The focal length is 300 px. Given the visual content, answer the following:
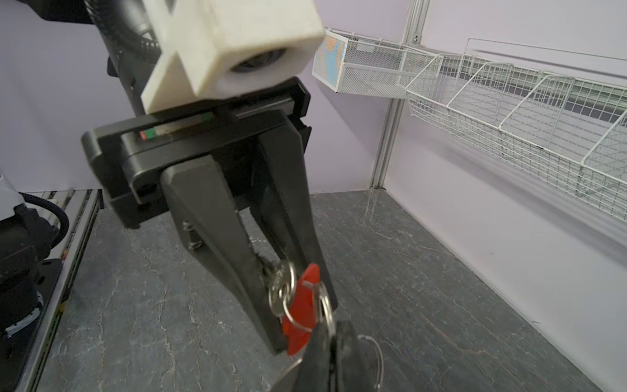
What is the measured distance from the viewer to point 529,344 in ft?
1.669

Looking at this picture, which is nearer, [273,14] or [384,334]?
[273,14]

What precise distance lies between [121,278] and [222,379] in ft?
0.767

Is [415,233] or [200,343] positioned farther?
[415,233]

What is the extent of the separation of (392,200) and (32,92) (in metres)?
0.824

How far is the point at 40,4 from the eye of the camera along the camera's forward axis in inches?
6.73

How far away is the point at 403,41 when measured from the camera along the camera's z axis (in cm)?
76.4

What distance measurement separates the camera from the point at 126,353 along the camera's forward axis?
41.3cm

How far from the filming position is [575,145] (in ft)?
1.567

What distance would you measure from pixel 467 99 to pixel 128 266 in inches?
28.63

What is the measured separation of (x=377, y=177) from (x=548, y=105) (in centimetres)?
50.4

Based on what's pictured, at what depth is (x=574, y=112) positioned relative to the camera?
1.533 feet

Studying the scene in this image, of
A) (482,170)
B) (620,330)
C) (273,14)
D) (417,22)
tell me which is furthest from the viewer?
(417,22)

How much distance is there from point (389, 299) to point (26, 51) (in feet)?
2.520

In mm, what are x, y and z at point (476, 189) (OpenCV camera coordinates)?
(368, -15, 664)

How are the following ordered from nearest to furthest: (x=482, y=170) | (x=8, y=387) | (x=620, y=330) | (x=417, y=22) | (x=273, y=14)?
(x=273, y=14), (x=8, y=387), (x=620, y=330), (x=482, y=170), (x=417, y=22)

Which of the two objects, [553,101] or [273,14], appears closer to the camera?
[273,14]

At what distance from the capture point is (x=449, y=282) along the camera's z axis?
0.609 m

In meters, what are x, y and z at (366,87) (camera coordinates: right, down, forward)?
(0.119, -0.226, 0.645)

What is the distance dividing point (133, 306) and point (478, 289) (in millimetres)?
600

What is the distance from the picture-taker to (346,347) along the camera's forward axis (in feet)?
0.275

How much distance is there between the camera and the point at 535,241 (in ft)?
1.842

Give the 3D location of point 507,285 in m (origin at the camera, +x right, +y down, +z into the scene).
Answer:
(0.392, 0.166, 0.607)
